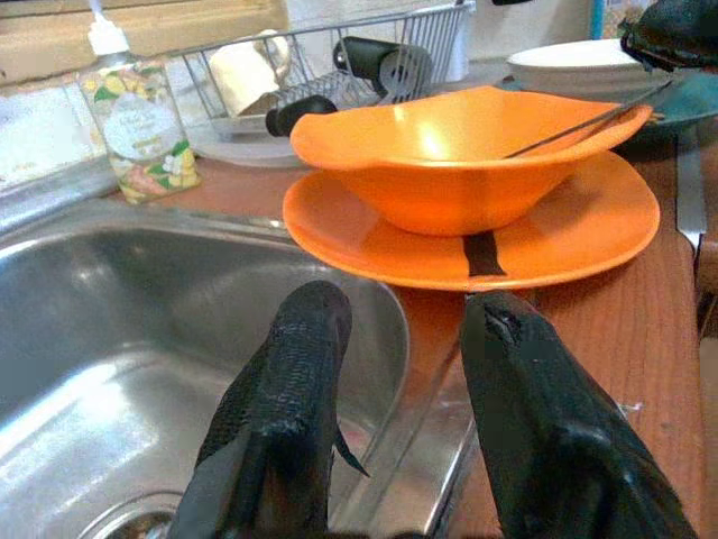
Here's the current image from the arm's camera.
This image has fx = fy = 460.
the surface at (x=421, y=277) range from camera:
20 centimetres
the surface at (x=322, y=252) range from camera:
24 centimetres
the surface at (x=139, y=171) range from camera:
42 centimetres
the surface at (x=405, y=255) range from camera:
24 centimetres
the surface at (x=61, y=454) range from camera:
37 centimetres
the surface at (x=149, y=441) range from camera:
37 centimetres
